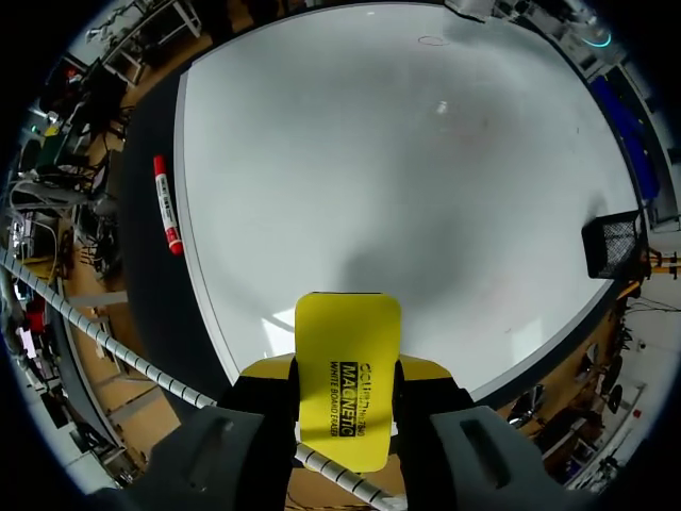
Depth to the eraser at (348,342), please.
Roughly 9.4cm from the viewpoint.
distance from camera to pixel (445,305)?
Depth: 17.6cm.
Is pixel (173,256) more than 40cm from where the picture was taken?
no
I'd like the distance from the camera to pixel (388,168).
Estimated at 17.9cm.
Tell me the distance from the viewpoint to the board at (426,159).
That's 17.8cm.
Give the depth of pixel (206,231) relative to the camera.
Approximately 18.6cm.
